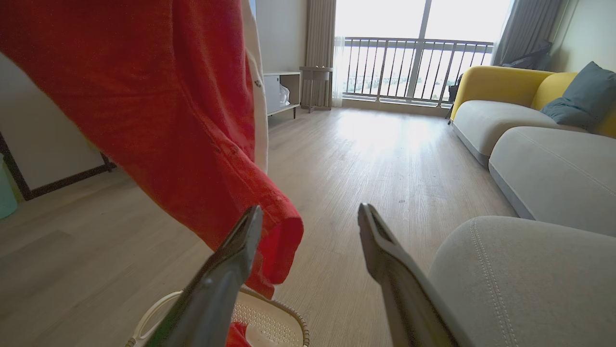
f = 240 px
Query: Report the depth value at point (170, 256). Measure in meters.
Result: Roughly 0.818 meters from the viewpoint.
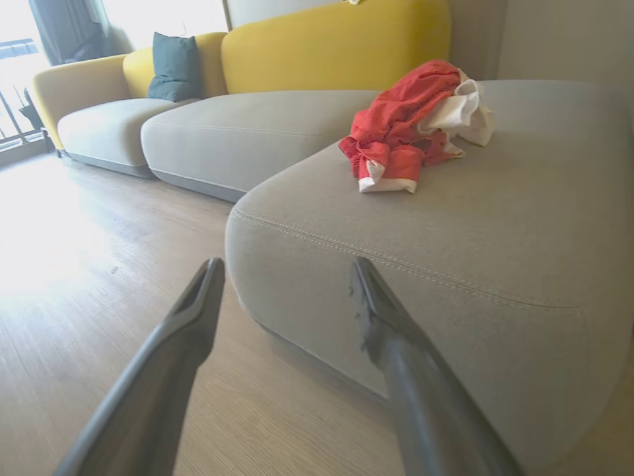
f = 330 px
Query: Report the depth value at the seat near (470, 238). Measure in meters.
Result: Roughly 0.370 meters from the viewpoint.
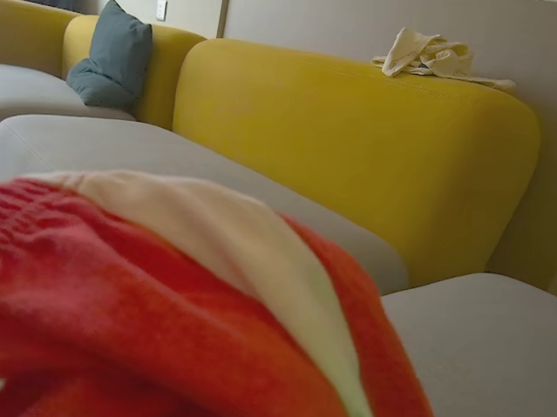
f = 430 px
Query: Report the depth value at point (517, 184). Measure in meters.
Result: Roughly 0.899 meters from the viewpoint.
